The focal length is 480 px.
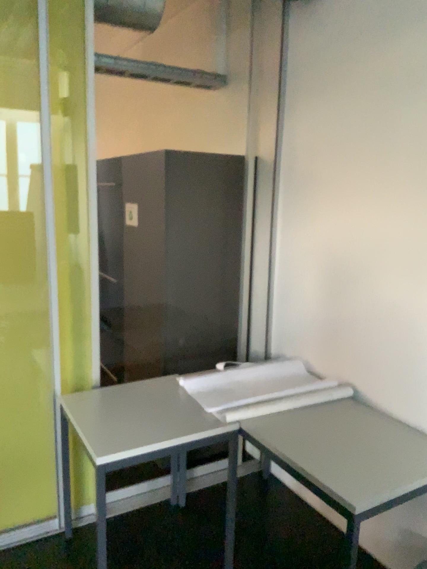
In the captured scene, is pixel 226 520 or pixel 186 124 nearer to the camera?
pixel 226 520

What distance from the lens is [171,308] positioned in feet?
8.99

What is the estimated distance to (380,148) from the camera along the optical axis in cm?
205

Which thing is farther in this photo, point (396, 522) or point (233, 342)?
point (233, 342)

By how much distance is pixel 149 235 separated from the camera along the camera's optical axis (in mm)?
2828

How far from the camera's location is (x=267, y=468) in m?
2.90

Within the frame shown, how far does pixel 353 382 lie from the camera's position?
2.27m

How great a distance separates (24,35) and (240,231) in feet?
4.79

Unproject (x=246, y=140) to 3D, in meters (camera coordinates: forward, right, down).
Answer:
(2.65, 0.19, -0.77)

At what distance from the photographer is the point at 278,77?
266 centimetres

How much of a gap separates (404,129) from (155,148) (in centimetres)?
256

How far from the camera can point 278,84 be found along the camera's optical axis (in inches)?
105

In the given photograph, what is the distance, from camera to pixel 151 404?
2.11 meters

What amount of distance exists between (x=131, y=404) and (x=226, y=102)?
2026mm

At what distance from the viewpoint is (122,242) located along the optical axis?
3225 mm

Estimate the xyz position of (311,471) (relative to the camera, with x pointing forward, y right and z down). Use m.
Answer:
(1.64, 0.34, 0.66)

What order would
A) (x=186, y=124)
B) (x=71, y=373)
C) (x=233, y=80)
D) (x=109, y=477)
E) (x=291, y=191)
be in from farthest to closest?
(x=186, y=124)
(x=233, y=80)
(x=109, y=477)
(x=291, y=191)
(x=71, y=373)

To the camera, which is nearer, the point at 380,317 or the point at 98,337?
the point at 380,317

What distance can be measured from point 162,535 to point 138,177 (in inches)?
77.6

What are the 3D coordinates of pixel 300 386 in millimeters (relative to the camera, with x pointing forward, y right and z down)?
(2295, 421, 522)

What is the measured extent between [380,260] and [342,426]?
2.39 ft

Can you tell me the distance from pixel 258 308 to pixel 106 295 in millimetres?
1098

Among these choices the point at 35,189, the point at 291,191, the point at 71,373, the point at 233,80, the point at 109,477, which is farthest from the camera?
the point at 233,80
